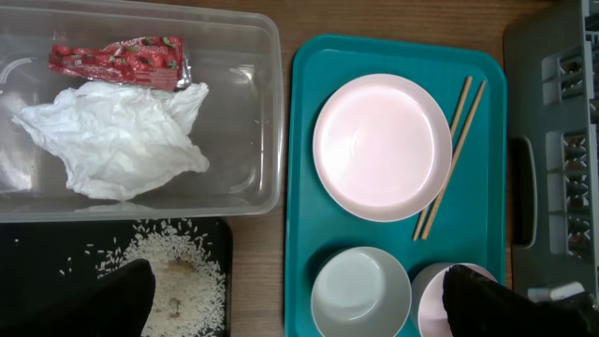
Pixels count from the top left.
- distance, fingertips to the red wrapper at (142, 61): 316 mm
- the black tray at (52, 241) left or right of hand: left
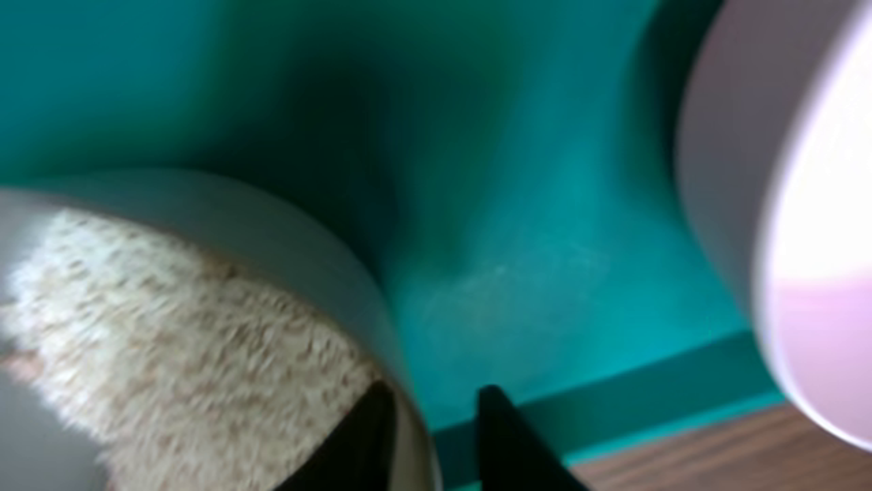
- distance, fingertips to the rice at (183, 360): 67 mm
